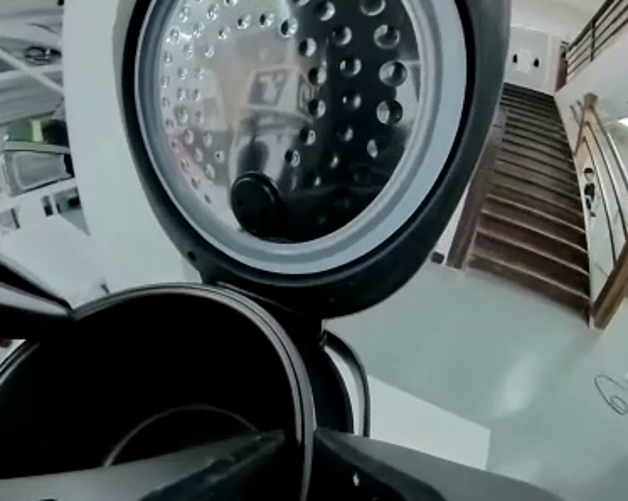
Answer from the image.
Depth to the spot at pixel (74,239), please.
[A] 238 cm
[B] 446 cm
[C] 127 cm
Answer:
[C] 127 cm
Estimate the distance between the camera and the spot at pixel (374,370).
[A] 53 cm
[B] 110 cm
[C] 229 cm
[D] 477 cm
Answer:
[B] 110 cm
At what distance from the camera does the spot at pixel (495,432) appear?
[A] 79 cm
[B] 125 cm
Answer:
[A] 79 cm
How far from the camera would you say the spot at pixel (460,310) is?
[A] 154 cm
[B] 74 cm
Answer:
[A] 154 cm
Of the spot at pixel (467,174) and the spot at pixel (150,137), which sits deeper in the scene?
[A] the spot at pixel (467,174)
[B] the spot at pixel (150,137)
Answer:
[B] the spot at pixel (150,137)
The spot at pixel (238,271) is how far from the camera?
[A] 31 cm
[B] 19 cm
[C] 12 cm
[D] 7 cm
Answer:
[B] 19 cm
